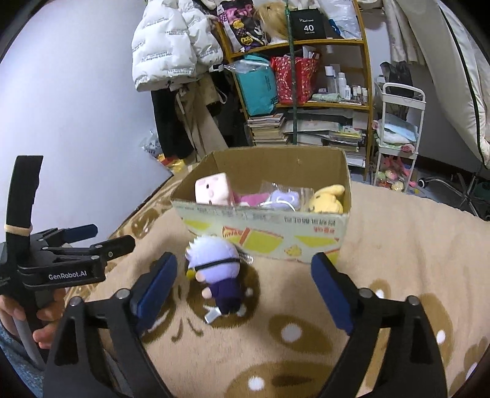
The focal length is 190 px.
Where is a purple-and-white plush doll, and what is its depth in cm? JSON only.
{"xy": [213, 257], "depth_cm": 23.1}
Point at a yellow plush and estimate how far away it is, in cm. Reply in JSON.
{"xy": [325, 200], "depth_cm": 23.4}
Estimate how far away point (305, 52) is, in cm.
61.5
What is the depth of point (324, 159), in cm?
28.4
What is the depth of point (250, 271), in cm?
27.3
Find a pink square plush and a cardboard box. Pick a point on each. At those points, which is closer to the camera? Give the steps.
Pink square plush: at (213, 189), depth ≈ 27.2 cm
Cardboard box: at (276, 234), depth ≈ 22.9 cm
Comparison: 22.9 < 27.2
Answer: cardboard box
